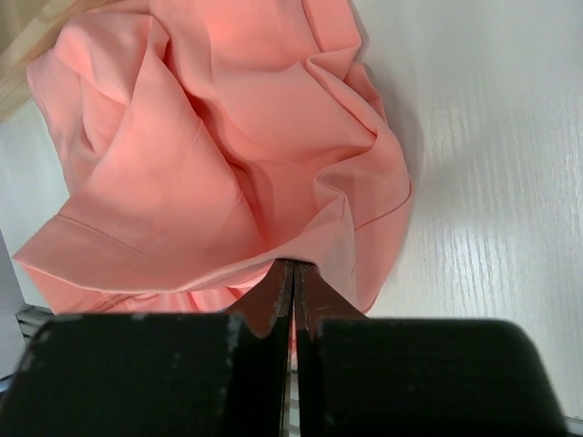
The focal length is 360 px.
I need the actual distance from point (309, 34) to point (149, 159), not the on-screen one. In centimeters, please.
About 13.7 centimeters
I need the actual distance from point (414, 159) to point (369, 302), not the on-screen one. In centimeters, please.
About 10.1 centimeters
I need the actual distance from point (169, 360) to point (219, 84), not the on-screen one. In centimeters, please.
About 22.0 centimeters
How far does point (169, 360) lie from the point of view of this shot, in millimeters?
About 36 millimeters
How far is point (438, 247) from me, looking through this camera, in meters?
About 0.227 meters
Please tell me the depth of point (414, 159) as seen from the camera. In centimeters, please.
About 21.8 centimeters
